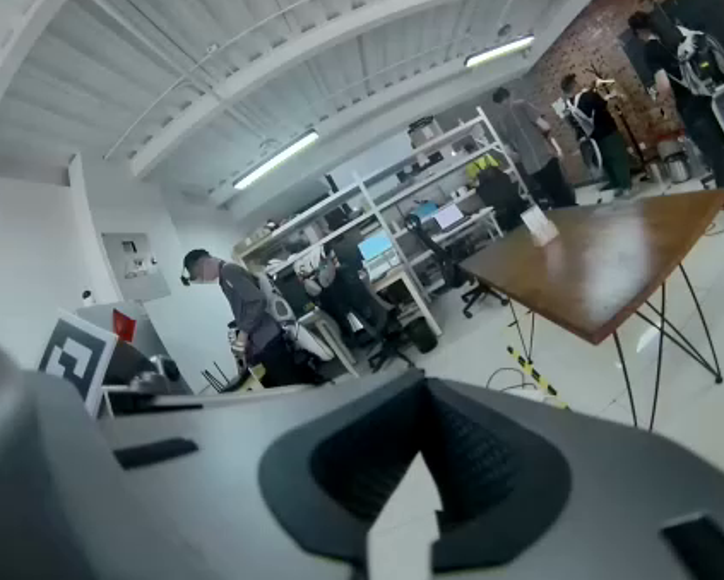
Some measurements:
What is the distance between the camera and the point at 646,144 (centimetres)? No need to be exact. roughly 171 centimetres
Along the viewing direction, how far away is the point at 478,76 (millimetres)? roughly 2932 millimetres
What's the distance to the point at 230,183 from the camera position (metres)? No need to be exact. roughly 3.45 metres
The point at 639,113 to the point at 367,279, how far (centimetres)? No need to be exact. roughly 394 centimetres
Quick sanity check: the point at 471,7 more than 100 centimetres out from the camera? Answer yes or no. yes
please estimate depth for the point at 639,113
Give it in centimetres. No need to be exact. roughly 155 centimetres
